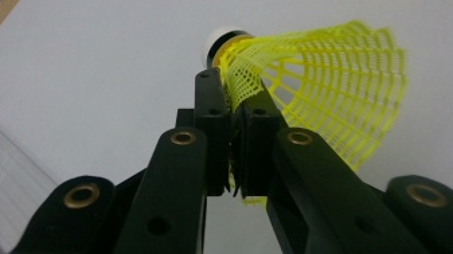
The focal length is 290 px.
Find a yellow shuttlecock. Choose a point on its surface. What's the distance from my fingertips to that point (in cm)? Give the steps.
Where the fingertips would meet: at (231, 110), depth ≈ 11.2 cm
Yellow shuttlecock: at (330, 70), depth ≈ 13.7 cm
Forward = object depth - fingertip depth = 13.7 - 11.2 = 2.5 cm
Right of the fingertips ≈ 4.8 cm
Down from the fingertips ≈ -1.8 cm
Distance = √(forward² + right² + down²) = √(2.5² + 4.8² + (-1.8)²) = 5.7 cm
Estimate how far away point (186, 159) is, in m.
0.069
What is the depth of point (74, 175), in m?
0.195
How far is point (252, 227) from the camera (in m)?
0.140
